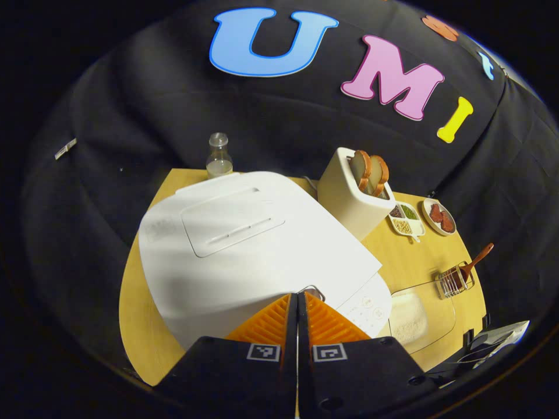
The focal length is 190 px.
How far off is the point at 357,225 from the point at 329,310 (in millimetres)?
325

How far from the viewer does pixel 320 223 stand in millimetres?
227

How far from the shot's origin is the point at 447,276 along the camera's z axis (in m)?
0.336

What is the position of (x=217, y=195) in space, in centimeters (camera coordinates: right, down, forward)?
(-8.4, -2.2, 24.2)

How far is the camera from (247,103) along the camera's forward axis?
1.391ft

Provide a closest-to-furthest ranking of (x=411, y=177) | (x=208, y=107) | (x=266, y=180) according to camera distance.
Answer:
(x=266, y=180) → (x=208, y=107) → (x=411, y=177)

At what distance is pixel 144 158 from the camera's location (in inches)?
19.76

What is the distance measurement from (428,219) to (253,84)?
0.778 metres

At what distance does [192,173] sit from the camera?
565 mm

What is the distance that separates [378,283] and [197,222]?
0.231 m

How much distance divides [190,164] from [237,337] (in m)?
0.608

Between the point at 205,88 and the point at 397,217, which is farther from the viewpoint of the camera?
the point at 397,217

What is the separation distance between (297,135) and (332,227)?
41.0 centimetres

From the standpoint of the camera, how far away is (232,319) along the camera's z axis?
137mm

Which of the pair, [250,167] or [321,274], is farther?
[250,167]

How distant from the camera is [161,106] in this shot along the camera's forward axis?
373 millimetres

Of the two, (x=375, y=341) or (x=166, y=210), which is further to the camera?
(x=166, y=210)

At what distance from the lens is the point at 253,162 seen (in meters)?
0.592

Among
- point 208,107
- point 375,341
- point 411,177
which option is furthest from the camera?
point 411,177

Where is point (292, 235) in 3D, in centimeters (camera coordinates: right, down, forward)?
(1.5, 3.4, 20.9)

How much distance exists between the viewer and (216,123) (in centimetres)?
45.9

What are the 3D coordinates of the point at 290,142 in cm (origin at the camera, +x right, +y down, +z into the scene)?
(3.2, -23.5, 54.2)
